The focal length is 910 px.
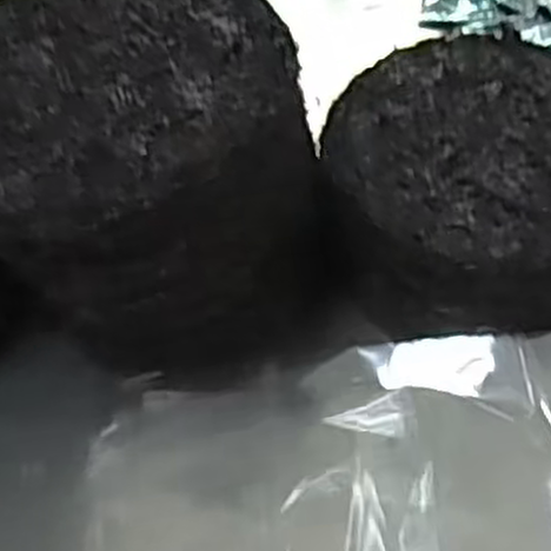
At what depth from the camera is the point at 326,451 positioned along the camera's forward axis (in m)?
0.515

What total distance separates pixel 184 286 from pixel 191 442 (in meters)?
0.102

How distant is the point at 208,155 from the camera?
1.523 ft

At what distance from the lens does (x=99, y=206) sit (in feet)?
1.499

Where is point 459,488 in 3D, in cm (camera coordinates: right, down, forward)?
(10.2, 11.7, 50.3)

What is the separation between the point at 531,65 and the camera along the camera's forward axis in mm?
613

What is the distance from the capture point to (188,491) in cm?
54.2

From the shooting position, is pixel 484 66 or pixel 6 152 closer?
pixel 6 152

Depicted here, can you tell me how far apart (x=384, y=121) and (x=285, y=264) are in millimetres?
113

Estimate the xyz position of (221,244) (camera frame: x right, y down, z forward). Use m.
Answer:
(-0.030, -0.018, 0.516)

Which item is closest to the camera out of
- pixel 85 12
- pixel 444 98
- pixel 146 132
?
pixel 146 132

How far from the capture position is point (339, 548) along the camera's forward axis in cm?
48.3

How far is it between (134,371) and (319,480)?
0.535 ft

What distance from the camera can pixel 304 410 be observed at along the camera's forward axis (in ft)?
1.796

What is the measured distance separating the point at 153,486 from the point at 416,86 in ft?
1.011

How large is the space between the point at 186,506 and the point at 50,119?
0.234 metres

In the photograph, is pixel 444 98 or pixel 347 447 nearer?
pixel 347 447

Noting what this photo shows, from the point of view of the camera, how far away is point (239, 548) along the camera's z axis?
0.512m

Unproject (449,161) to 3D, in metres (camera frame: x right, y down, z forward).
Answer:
(0.110, -0.072, 0.569)

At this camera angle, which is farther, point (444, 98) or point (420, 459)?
point (444, 98)

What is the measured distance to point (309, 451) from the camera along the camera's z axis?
525 mm

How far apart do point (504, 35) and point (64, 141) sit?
0.322 metres

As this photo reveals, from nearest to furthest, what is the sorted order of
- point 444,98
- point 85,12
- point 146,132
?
1. point 146,132
2. point 85,12
3. point 444,98
